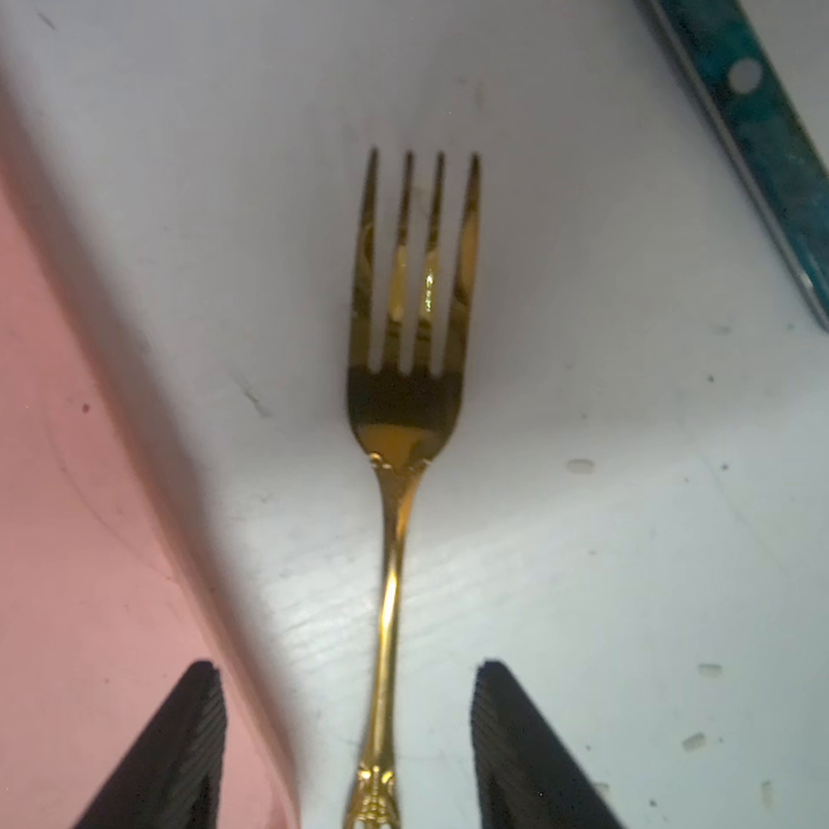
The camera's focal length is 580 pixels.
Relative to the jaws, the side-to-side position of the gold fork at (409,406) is 1.4 centimetres right.
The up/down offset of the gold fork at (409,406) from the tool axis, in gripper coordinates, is 2.1 centimetres up.
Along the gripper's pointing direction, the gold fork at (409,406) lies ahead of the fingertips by 5.2 centimetres.
